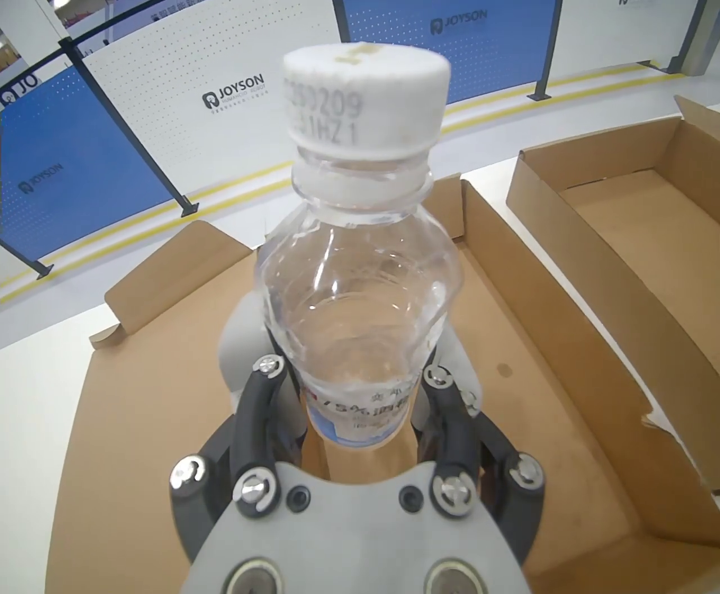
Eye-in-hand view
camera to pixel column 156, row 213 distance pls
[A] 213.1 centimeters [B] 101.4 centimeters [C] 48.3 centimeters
[A] 213.1 centimeters
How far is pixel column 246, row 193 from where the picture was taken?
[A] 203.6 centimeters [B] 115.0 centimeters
[A] 203.6 centimeters
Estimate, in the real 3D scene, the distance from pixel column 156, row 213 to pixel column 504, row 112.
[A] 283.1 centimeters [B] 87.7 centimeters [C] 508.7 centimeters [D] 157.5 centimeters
[A] 283.1 centimeters
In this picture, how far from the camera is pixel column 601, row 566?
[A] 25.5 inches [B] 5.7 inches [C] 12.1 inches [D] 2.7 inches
[B] 5.7 inches
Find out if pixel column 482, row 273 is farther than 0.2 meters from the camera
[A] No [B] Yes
[B] Yes
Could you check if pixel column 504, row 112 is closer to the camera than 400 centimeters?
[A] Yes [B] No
[A] Yes
